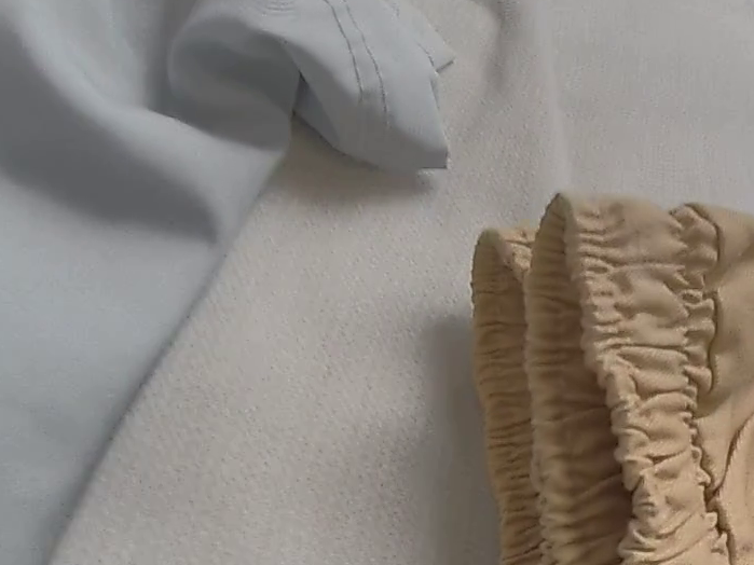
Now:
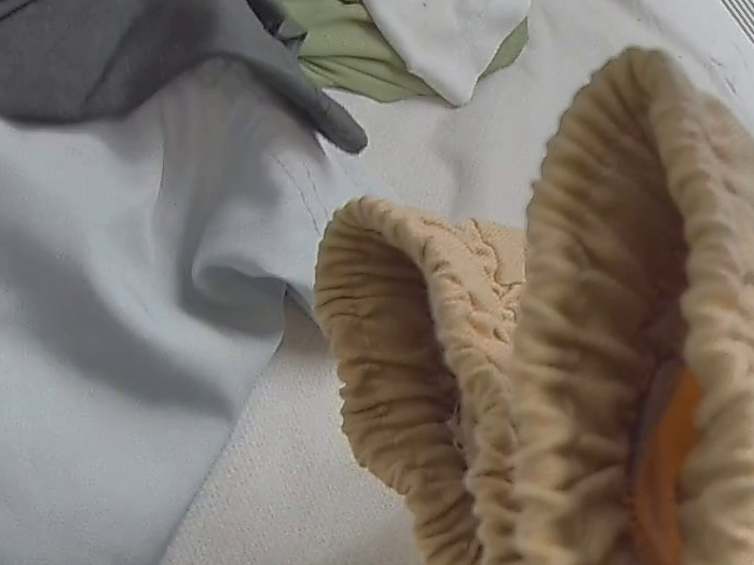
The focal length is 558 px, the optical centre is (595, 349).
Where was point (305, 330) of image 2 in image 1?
[317, 153]
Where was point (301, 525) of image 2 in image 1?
[319, 388]
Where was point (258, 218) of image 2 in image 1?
out of view
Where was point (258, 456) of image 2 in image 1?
[257, 298]
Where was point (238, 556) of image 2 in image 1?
[228, 429]
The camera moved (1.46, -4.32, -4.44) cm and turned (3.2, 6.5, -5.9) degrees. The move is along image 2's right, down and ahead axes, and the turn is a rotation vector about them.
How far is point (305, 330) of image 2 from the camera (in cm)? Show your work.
Same point in image 1: (317, 153)
Lens distortion: too large to triangulate
Estimated depth ≈ 16.5 cm
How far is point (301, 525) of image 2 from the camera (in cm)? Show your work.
Same point in image 1: (319, 388)
Lens distortion: too large to triangulate
Estimated depth ≈ 14.5 cm
